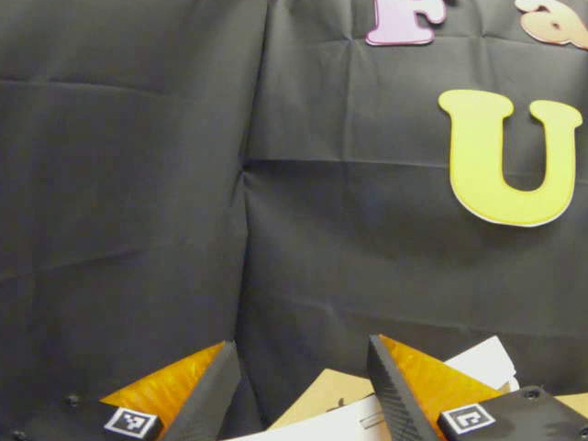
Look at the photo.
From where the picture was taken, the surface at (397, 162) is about 63 cm away.
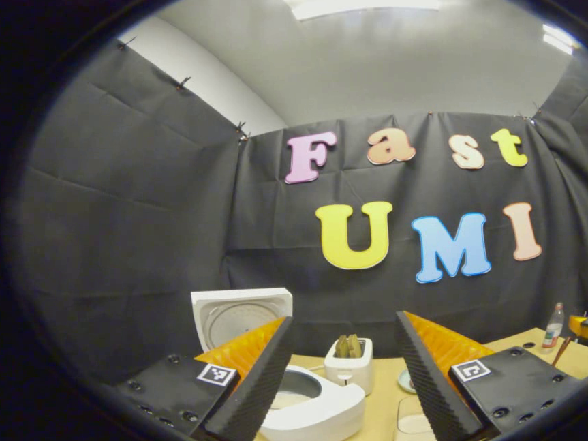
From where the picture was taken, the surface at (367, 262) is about 86 cm away.
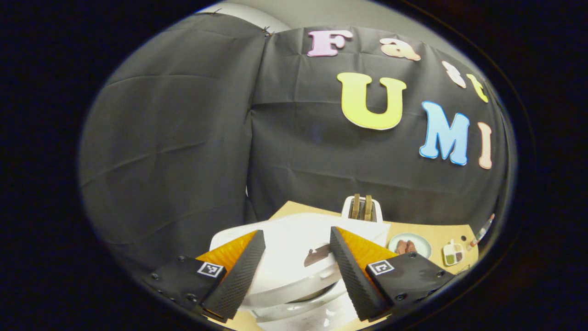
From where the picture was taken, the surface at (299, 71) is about 67 cm away.
